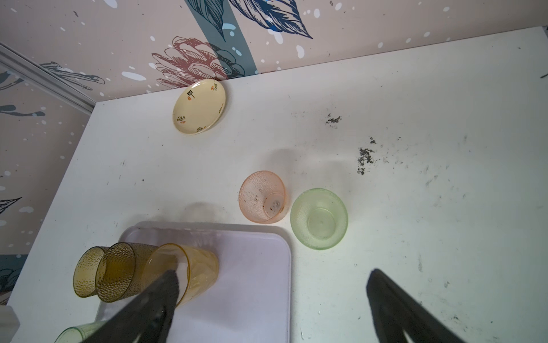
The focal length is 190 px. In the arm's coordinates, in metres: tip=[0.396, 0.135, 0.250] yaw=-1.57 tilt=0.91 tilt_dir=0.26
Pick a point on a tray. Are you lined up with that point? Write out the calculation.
Tray: at (240, 311)
Spot straight below the gripper: (319, 266)
Error right in the image ≈ -0.130 m
Error up in the image ≈ -0.064 m
Image right, in the arm's axes = (cos(yaw), sin(yaw)) = (cos(-1.57), sin(-1.57)) = (0.001, -1.000)
Image up, in the arm's axes = (-sin(yaw), cos(yaw)) = (1.000, 0.001)
Move = error right × image right + error up × image up = -0.130 × (0.001, -1.000) + (-0.064) × (1.000, 0.001) = (-0.064, 0.130) m
New position = tip + move = (0.396, 0.135) + (-0.064, 0.130) = (0.332, 0.265) m
Distance to move = √((-0.064)² + 0.130²) = 0.145 m
Lined up (within 0.02 m)? 0.145 ≥ 0.02, so no
